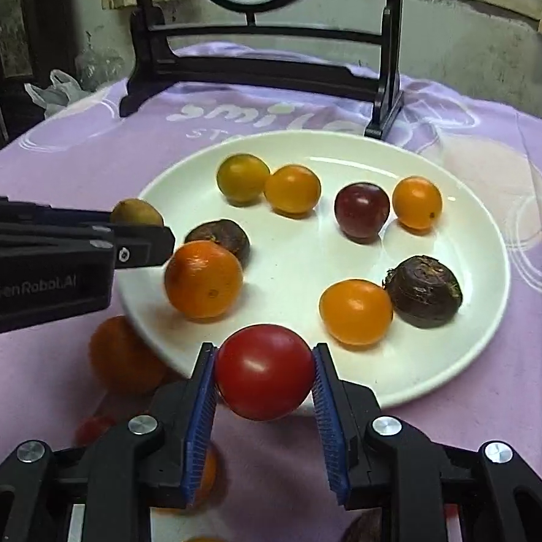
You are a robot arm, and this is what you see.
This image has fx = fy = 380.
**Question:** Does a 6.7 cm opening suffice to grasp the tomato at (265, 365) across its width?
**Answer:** yes

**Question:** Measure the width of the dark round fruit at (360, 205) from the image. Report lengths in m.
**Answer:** Roughly 0.037 m.

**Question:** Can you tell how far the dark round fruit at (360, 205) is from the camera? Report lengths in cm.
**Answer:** The dark round fruit at (360, 205) sits about 24.1 cm away.

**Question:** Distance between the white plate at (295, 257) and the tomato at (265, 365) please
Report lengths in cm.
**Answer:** Just about 15.3 cm.

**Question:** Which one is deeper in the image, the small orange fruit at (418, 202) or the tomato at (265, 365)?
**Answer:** Probably the small orange fruit.

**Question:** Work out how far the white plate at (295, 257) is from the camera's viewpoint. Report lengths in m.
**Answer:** 0.252 m or so.

